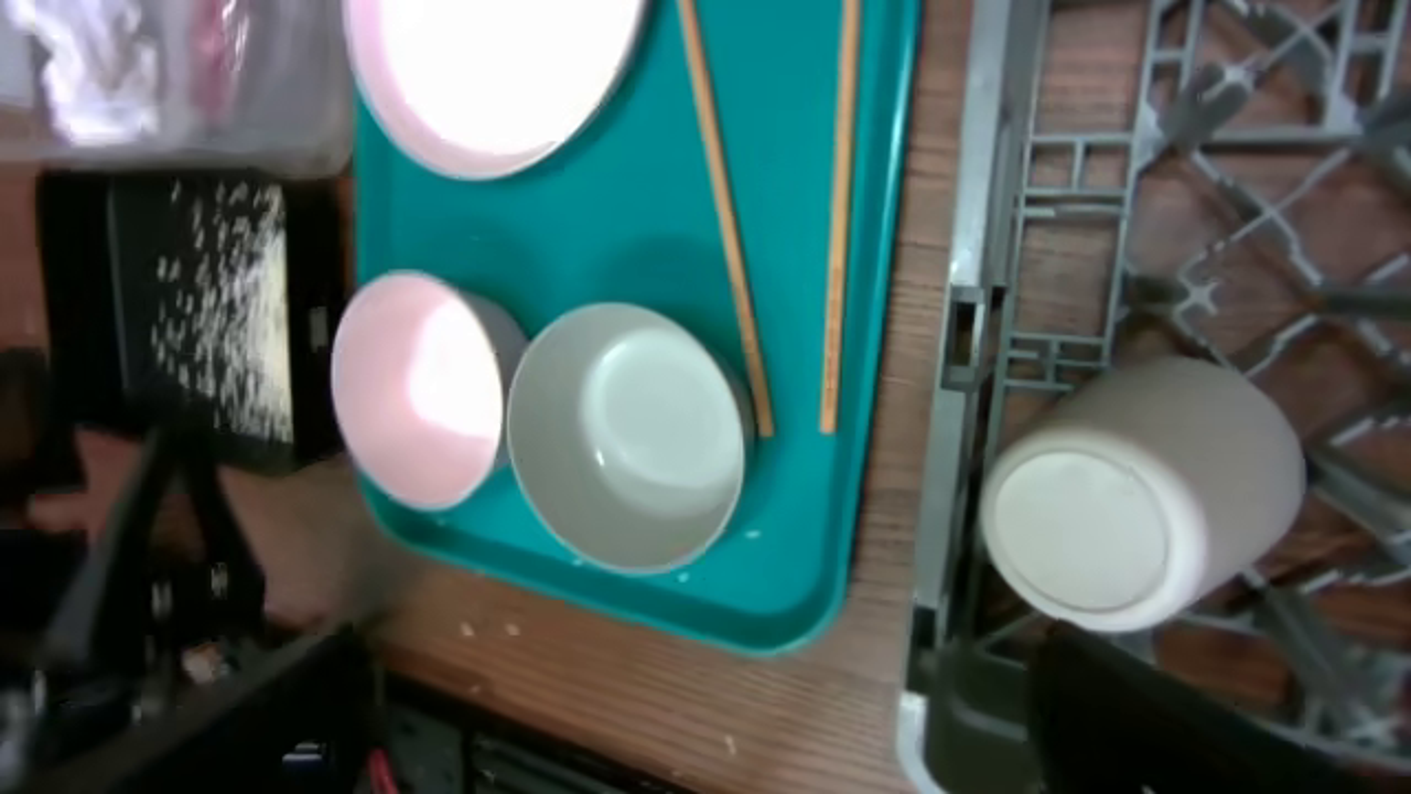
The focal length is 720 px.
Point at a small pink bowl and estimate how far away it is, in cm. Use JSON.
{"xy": [428, 345], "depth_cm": 40.5}
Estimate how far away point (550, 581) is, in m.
0.388
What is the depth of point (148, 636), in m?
0.251
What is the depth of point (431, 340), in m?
0.404
